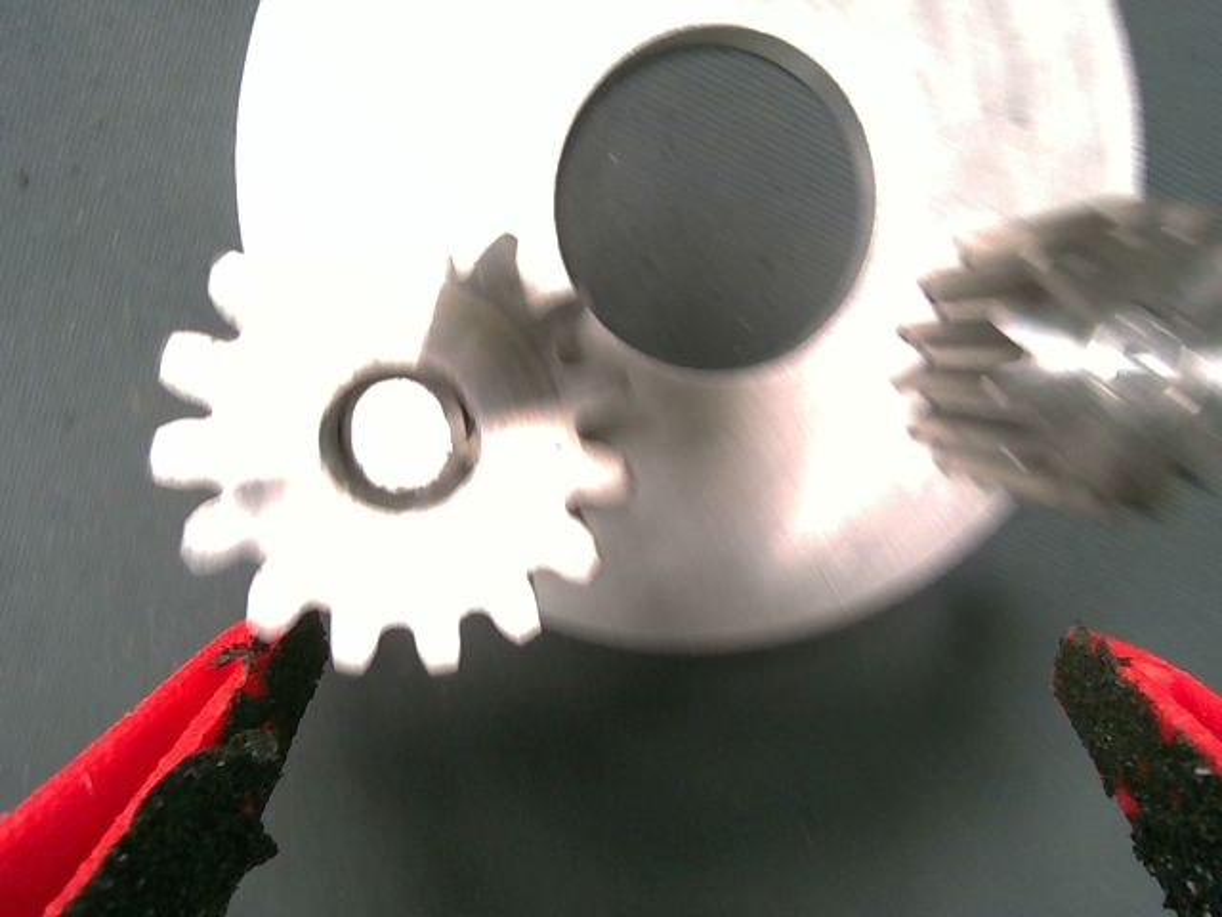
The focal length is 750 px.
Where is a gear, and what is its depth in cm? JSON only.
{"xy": [375, 524], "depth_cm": 7.6}
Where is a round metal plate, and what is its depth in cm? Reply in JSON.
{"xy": [401, 128], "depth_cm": 10.6}
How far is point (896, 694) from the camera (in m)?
0.14
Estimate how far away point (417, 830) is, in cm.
13.1
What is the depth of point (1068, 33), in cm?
11.4
